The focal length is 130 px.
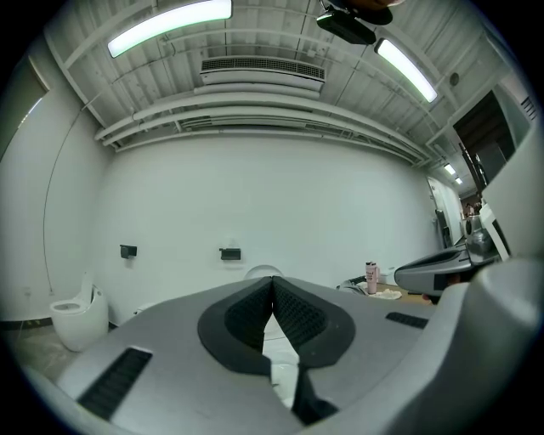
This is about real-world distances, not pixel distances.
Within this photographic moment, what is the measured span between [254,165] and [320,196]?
79.8 centimetres

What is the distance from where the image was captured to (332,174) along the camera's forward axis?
1.456m

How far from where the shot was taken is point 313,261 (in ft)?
3.702

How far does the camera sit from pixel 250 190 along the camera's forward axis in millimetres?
1261

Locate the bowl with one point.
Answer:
(281, 360)

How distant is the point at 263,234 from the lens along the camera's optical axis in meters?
1.151

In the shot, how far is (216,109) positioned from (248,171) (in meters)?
0.822

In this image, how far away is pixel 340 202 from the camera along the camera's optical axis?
1.350 metres

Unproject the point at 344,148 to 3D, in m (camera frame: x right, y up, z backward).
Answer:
(1.110, 1.026, -1.654)

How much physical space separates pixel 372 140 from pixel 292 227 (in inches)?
83.33

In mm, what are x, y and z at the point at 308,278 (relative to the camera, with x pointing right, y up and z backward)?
(345, -573, -1079)

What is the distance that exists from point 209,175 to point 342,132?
6.381 ft

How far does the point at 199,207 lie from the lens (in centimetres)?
115.1

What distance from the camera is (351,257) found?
117.9cm

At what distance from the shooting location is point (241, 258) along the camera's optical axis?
106.8 cm

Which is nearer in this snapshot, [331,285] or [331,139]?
[331,285]

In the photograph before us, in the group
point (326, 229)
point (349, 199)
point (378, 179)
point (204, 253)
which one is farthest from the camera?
point (378, 179)

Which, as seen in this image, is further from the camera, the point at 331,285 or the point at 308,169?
the point at 308,169
